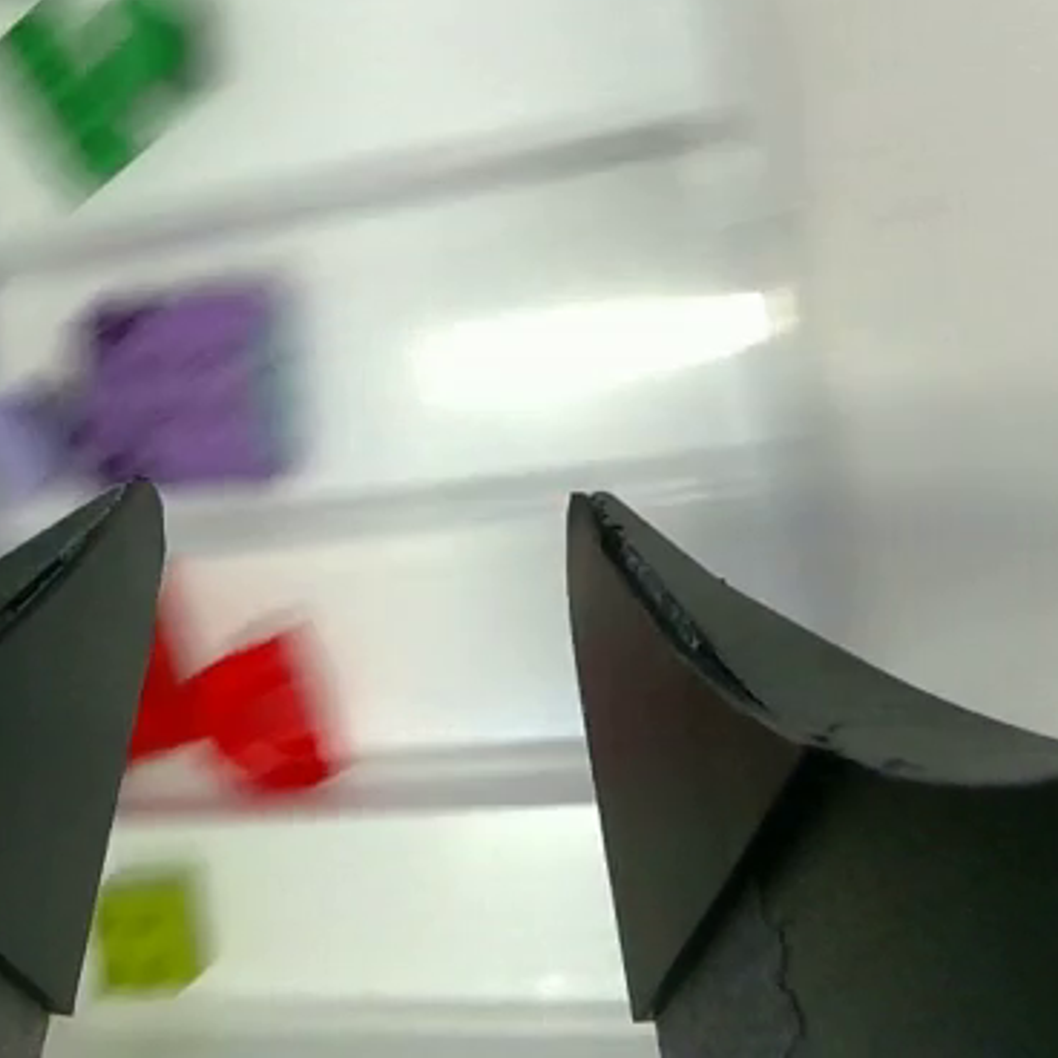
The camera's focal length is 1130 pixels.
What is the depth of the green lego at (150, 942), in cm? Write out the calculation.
True size ≈ 3.8 cm
Opposite edges: (150, 872), (150, 993)
Size in pixels = 993 - 872 = 121 px
Distance from the camera = focal length × true size / size in pixels = 1130 × 3.8 / 121 = 35.5 cm
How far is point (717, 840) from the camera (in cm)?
8.1
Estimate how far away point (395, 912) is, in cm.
35.5
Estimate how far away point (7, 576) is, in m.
0.11
